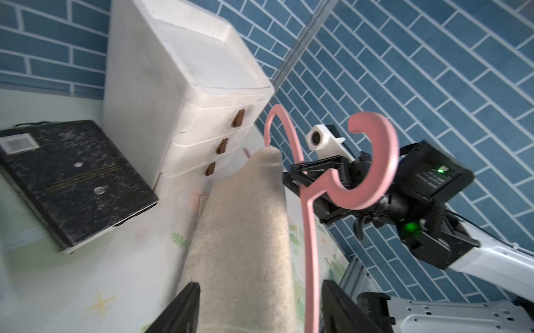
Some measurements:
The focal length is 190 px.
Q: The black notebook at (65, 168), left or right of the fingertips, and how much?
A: Around 32.8 cm to the left.
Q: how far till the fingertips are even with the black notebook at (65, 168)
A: About 22.6 cm, forward only.
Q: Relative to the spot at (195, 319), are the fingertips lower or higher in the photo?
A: In the photo, the fingertips appear higher than the spot at (195, 319).
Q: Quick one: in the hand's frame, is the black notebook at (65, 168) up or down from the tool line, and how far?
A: The gripper should go 3.8 cm down.
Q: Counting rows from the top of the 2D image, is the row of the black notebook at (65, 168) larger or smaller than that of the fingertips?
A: The row number is smaller for the black notebook at (65, 168).
